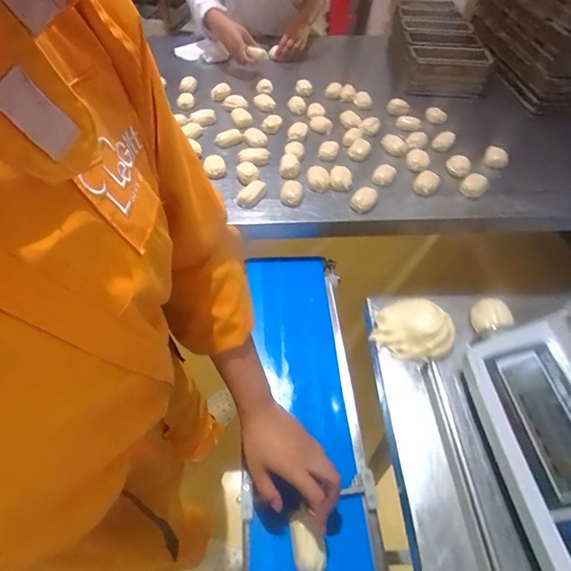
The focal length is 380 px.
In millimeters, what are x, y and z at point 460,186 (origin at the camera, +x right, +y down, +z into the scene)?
(373, -211, 807)

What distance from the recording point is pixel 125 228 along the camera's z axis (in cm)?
22.6

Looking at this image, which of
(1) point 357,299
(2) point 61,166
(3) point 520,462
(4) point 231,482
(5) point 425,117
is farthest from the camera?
(4) point 231,482

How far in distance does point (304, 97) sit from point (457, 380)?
95.4 centimetres

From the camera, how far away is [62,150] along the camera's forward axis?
0.589 ft

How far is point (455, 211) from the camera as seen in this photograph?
2.527ft

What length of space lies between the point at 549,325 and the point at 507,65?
115.9cm

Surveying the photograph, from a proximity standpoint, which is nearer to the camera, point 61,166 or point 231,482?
point 61,166

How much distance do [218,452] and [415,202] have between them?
3.219 feet

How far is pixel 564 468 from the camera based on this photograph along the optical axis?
0.311 m

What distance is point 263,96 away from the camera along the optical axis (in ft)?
3.501

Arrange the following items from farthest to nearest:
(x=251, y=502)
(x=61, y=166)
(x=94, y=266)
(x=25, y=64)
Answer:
(x=251, y=502) > (x=94, y=266) > (x=61, y=166) > (x=25, y=64)

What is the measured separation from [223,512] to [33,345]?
1.177 meters

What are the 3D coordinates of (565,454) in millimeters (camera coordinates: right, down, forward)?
(234, 141, 315)

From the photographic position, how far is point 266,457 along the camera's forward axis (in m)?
0.481

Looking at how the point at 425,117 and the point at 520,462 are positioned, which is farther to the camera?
the point at 425,117

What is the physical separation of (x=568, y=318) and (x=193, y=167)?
379mm

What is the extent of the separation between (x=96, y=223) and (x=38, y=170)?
40 mm

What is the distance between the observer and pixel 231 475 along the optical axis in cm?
121.2

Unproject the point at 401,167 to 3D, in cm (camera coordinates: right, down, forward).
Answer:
(26.6, -27.1, 86.8)

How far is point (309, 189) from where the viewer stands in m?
0.801

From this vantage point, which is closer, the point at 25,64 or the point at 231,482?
the point at 25,64

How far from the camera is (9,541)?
206mm
